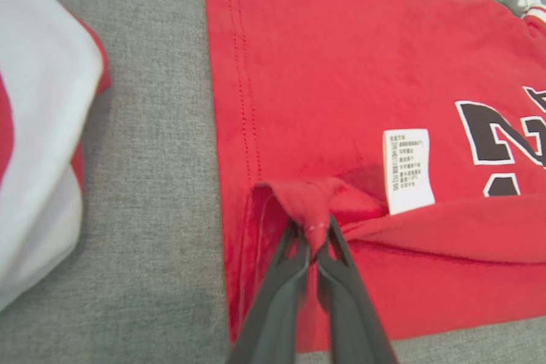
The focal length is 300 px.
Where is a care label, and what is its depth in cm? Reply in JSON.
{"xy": [407, 170], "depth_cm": 12.0}
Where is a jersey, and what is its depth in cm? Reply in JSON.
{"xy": [341, 74], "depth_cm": 15.9}
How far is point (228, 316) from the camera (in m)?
0.109
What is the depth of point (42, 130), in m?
0.088
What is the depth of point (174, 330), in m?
0.103
